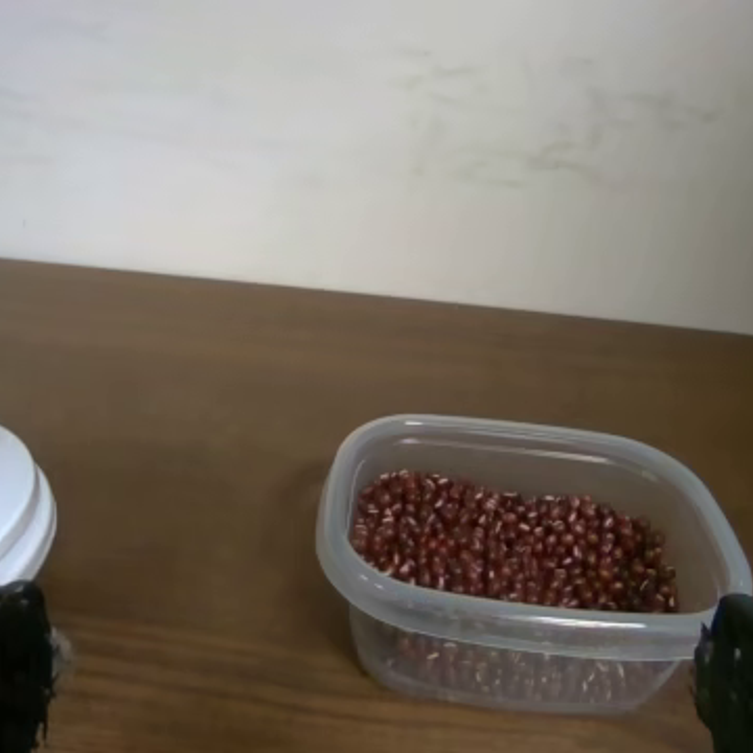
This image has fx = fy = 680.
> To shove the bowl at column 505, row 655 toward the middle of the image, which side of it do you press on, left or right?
right
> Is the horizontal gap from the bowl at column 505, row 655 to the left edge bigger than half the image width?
yes
